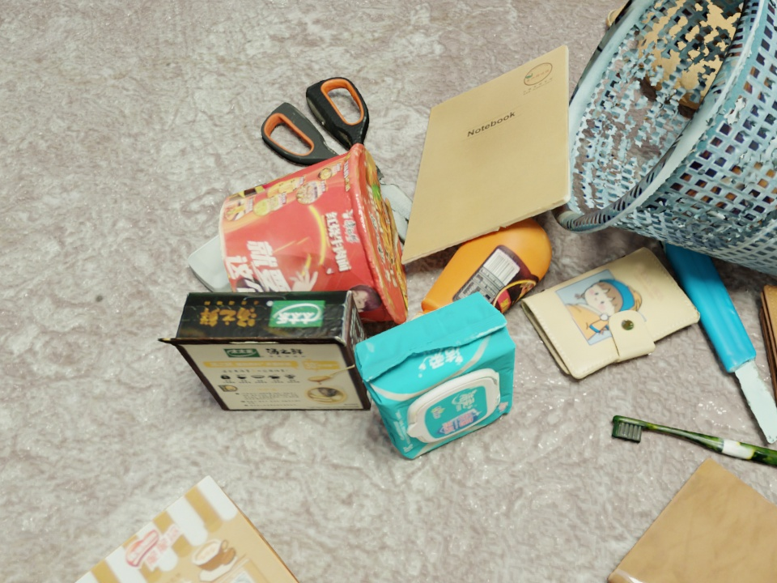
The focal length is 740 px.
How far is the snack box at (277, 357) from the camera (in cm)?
50.9
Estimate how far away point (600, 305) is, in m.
0.567
